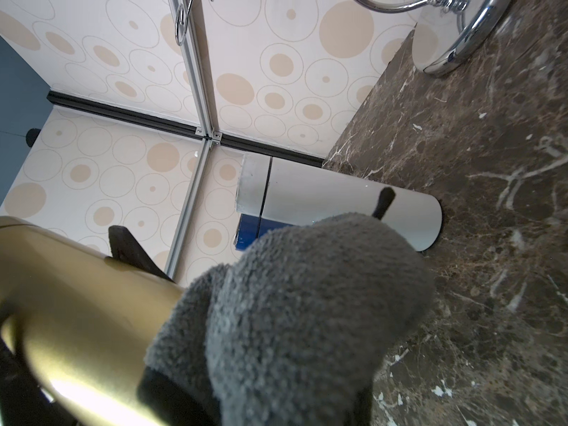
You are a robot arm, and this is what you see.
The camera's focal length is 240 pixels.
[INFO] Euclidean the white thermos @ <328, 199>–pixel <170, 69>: 60.9 cm
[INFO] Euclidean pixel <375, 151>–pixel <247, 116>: 44.6 cm
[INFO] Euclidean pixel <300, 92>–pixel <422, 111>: 36.6 cm
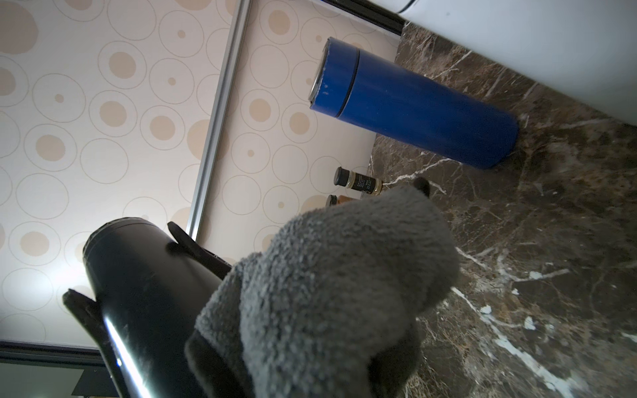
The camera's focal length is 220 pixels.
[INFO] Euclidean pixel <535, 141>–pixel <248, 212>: 58.9 cm
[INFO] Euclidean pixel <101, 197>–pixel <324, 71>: 67.4 cm
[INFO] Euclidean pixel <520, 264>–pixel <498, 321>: 5.7 cm
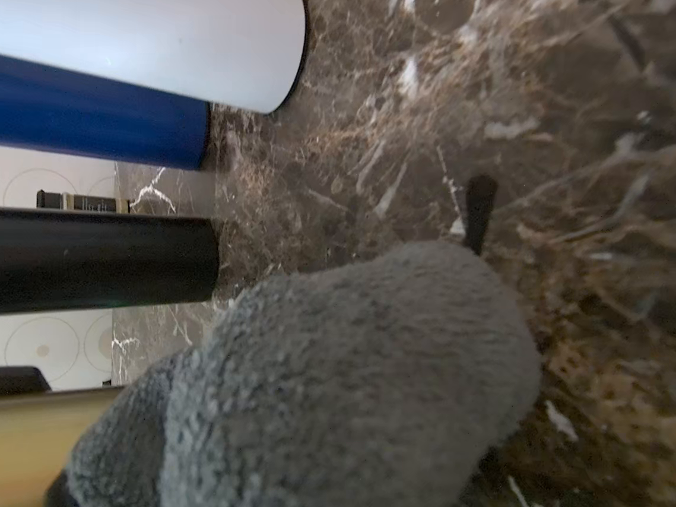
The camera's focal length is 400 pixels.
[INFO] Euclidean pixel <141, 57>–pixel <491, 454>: 19.9 cm
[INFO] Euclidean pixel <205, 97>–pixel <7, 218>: 13.9 cm
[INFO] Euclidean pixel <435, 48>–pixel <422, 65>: 0.7 cm
